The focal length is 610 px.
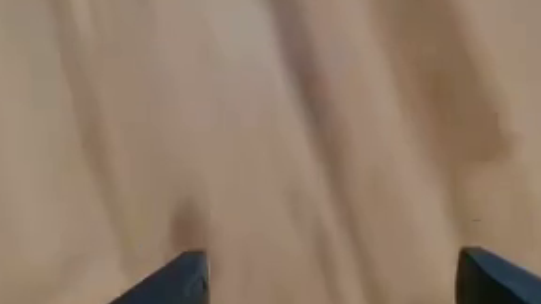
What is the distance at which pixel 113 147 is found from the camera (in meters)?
0.28

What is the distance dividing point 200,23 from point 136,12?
0.03 metres

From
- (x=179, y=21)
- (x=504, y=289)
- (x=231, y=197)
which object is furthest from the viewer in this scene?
(x=179, y=21)

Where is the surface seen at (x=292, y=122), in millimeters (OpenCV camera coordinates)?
(10, -13, 280)

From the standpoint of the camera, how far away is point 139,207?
27.4cm

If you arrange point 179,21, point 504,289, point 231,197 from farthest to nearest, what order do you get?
point 179,21
point 231,197
point 504,289

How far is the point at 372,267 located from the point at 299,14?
0.12 metres

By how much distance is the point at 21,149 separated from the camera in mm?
281

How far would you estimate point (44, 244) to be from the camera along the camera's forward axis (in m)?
0.27

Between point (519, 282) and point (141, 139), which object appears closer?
point (519, 282)

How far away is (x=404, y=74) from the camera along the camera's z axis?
284 mm

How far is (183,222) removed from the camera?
0.27 meters

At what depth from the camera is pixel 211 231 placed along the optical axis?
0.27 m

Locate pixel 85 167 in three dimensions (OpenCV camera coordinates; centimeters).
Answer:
(-8.4, 0.7, 27.8)

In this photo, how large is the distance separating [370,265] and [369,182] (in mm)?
37

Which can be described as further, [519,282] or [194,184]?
[194,184]

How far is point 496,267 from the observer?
0.10 metres

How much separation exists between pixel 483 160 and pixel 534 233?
0.04m

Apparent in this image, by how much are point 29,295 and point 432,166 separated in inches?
7.36

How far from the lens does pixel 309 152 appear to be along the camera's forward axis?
0.908 ft

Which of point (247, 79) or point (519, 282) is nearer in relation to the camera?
point (519, 282)

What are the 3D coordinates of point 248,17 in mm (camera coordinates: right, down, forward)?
(-10, -64, 293)

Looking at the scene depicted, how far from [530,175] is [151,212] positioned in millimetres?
170
